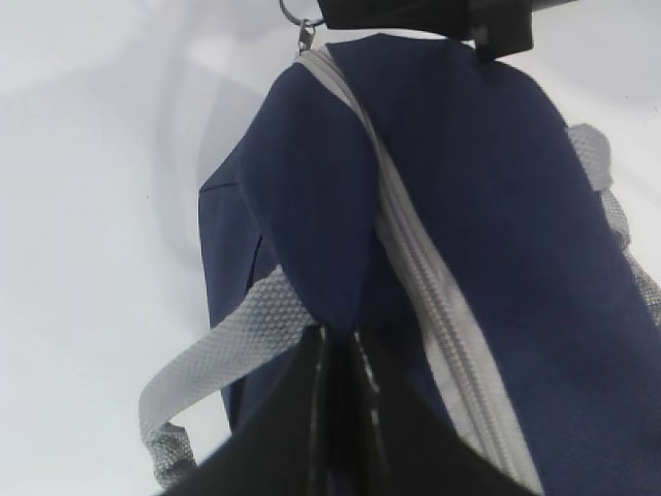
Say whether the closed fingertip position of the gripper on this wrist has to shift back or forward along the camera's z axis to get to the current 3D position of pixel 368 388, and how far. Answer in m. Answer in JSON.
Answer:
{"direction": "back", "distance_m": 0.028}

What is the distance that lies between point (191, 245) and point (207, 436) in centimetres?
12.0

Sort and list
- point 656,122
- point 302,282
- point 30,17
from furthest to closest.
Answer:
1. point 656,122
2. point 30,17
3. point 302,282

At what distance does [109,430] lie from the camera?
31.5 centimetres

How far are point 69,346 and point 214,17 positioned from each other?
224 millimetres

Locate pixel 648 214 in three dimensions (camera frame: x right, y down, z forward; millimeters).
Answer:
(233, -12, 376)

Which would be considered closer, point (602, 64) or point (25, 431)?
point (25, 431)

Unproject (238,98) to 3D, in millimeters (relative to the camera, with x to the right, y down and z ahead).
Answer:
(-60, -86, 329)

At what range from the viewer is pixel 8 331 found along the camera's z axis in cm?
31.3

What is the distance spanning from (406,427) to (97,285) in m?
0.29

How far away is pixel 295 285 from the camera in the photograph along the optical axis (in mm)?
113

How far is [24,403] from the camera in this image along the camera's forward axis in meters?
0.31

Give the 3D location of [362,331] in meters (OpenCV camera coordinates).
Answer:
(0.007, 0.022, 0.112)

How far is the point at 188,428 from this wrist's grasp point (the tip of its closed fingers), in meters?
0.23

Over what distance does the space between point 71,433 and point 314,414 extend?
0.29 metres

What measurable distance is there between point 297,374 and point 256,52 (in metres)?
0.28

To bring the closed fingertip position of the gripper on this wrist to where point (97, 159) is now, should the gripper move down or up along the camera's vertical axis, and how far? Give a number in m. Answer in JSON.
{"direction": "up", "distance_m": 0.080}

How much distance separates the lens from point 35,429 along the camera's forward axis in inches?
12.19

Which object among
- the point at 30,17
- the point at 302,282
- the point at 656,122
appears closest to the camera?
the point at 302,282

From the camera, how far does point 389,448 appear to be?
72 mm

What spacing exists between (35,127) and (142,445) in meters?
0.21

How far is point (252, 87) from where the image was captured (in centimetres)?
32.9

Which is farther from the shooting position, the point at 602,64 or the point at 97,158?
the point at 602,64

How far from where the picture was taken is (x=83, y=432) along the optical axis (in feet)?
1.03

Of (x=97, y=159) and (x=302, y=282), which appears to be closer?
(x=302, y=282)

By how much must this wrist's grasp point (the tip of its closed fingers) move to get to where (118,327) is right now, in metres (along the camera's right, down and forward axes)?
(-0.136, 0.025, 0.201)

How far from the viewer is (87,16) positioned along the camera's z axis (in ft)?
1.02
